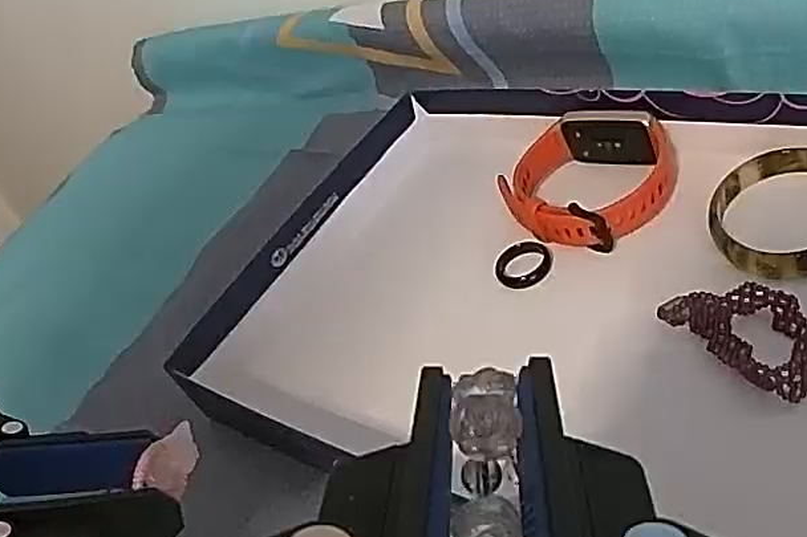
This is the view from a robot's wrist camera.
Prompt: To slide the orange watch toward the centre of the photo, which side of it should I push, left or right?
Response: right

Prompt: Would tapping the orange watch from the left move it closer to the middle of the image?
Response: no

